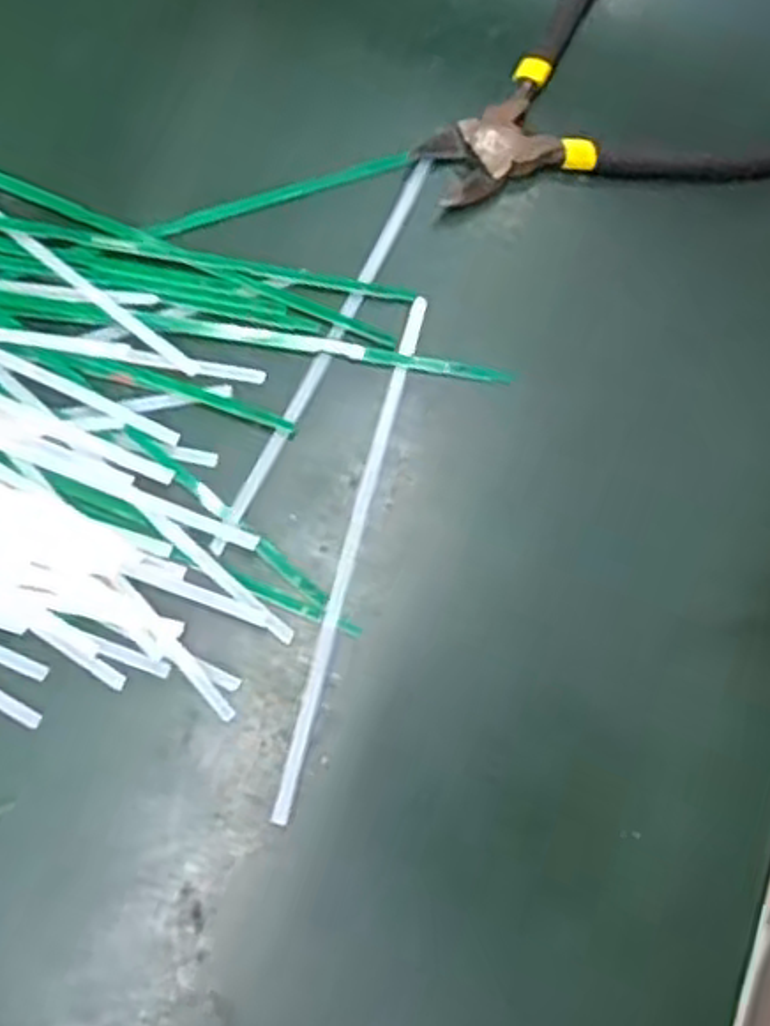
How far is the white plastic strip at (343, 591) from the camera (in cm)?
29.7
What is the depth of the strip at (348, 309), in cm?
32.1
